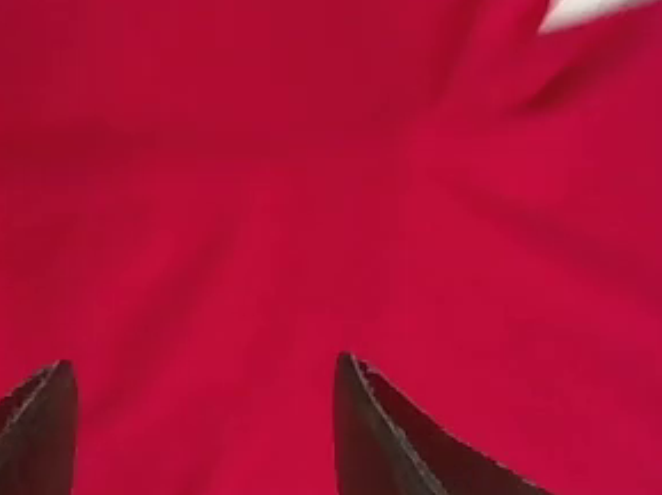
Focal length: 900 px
### Is the point at [564, 360] nearer the camera than the point at [161, 340] is? Yes or no?
no

### Find the real distance, not the image one, between the point at [392, 299] and the point at [161, 340].
6.6 centimetres

### What's the depth of the point at [280, 127] in this frame?
23.2 centimetres

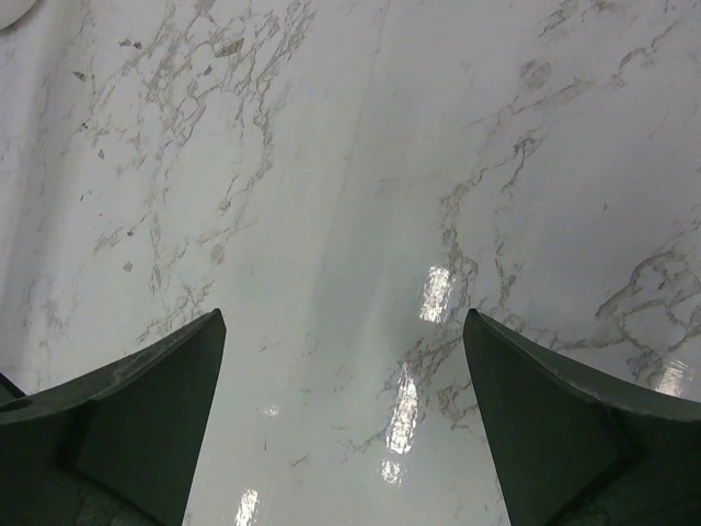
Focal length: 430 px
### Is the point at [159, 413] nearer the camera than the point at [549, 181] is? Yes or no?
yes

### Find the real distance, not the image one, between the point at [549, 181] and the point at [159, 413].
15.9 centimetres

### What's the depth of the point at [401, 457] in this frame?
19.0 centimetres

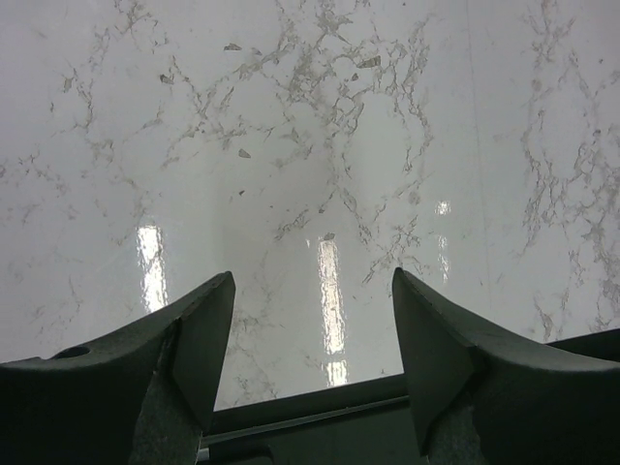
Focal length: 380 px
### Is the point at [123, 84] nearer the camera than the point at [591, 50] is? Yes or no?
yes

### Find the real distance, not the image one, between the point at [591, 50] and the point at [280, 354].
47.3 centimetres

### What's the depth of the point at [416, 48] in this frame?
36.7 centimetres

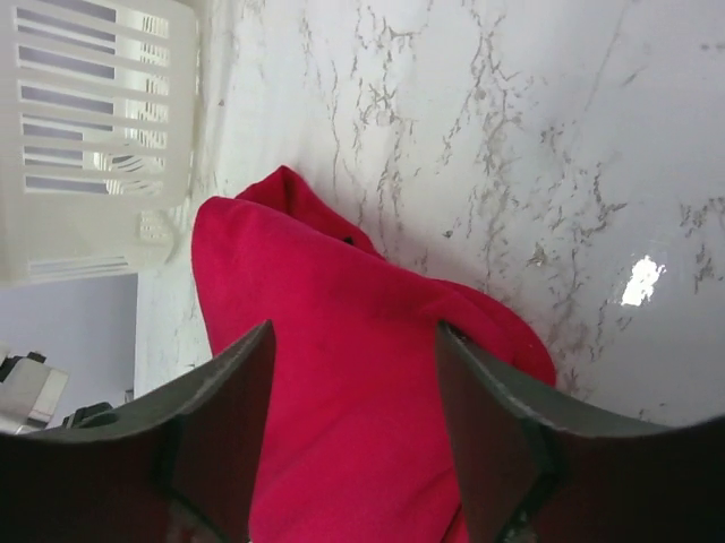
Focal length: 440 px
### Is the point at [476, 312] nearer the camera than the point at [368, 230] is? Yes or no?
yes

### Find the real distance, not the image one, between the point at [114, 23] and the point at [449, 408].
36.1 centimetres

### What's the depth of the point at [114, 23] in this frame?
32.2 centimetres

